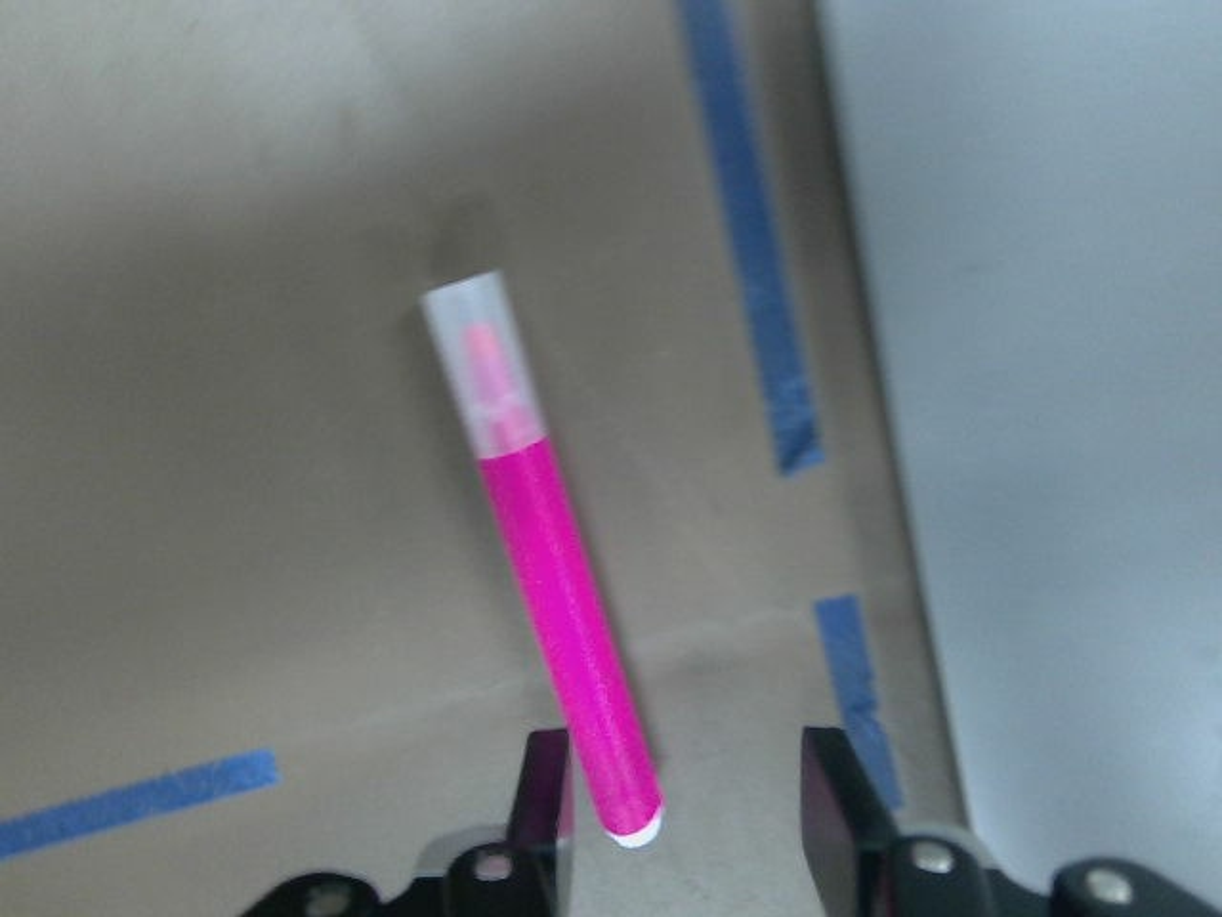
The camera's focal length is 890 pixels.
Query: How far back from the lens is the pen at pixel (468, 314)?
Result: Estimated at 18.0 centimeters.
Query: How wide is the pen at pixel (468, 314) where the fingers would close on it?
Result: 1.6 centimeters
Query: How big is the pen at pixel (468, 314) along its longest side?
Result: I'd put the pen at pixel (468, 314) at 13.6 centimeters.
